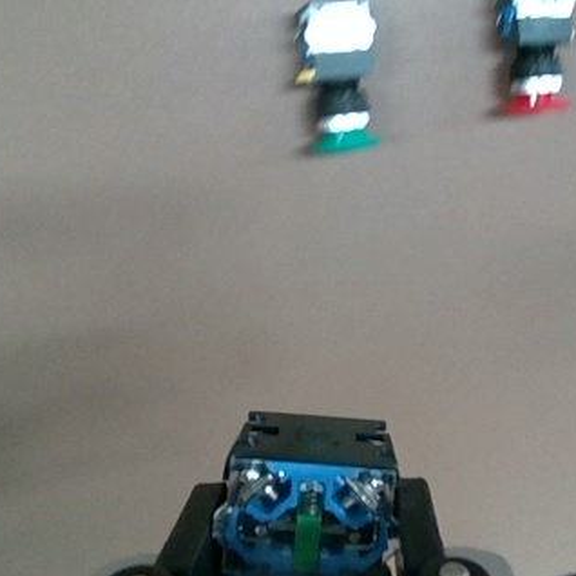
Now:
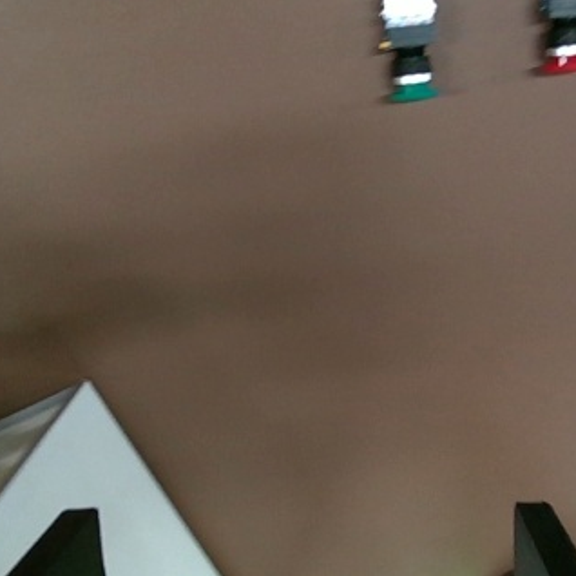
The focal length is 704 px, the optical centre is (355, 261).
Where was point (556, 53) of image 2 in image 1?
[525, 90]
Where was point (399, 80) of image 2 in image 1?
[325, 125]
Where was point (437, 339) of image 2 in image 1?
hidden
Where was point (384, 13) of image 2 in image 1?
[305, 34]
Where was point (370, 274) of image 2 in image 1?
[288, 387]
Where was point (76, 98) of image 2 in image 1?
out of view
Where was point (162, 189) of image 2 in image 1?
out of view
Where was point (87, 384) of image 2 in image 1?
out of view
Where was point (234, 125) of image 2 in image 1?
[87, 192]
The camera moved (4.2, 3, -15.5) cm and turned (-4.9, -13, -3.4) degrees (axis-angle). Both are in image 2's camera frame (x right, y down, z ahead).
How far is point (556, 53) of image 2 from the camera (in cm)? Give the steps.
Same point in image 1: (525, 90)
Lens distortion: small
Corrected for the turn = (525, 90) rotated by (4.9, 13, 3.4) degrees = (728, 23)
Disparity in x = 728 − 556 = 172 px
Pixels from centre = 728 − 355 = 373 px
Depth = (focal length × move right − pixels from centre × move ahead) / disparity = (704 × 4.2 − 373 × (-15.5)) / 172 = (2956.8 − (-5781.5)) / 172 = 8738.3 / 172 = 50.8 cm
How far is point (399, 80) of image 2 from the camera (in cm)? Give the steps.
Same point in image 1: (325, 125)
Lens distortion: small
Corrected for the turn = (325, 125) rotated by (4.9, 13, 3.4) degrees = (498, 61)
Disparity in x = 498 − 399 = 99 px
Pixels from centre = 498 − 355 = 143 px
Depth = (focal length × move right − pixels from centre × move ahead) / disparity = (704 × 4.2 − 143 × (-15.5)) / 99 = (2956.8 − (-2216.5)) / 99 = 5173.3 / 99 = 52.3 cm
